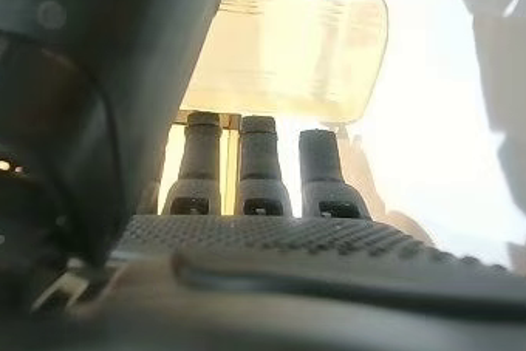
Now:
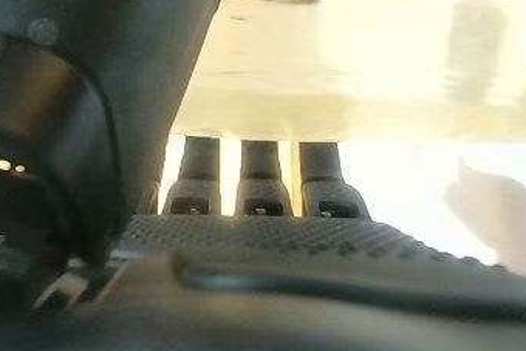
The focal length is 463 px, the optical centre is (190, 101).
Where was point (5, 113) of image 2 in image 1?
on the gripper
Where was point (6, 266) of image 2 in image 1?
on the gripper
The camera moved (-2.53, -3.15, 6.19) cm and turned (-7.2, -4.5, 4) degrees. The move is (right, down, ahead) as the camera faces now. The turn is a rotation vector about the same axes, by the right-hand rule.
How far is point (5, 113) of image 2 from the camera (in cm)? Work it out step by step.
Match in image 1: it moves with the camera, so can't triangulate
Estimated depth ~ 4.9 cm
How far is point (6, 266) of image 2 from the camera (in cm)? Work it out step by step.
Match in image 1: it moves with the camera, so can't triangulate
Estimated depth ~ 5.7 cm
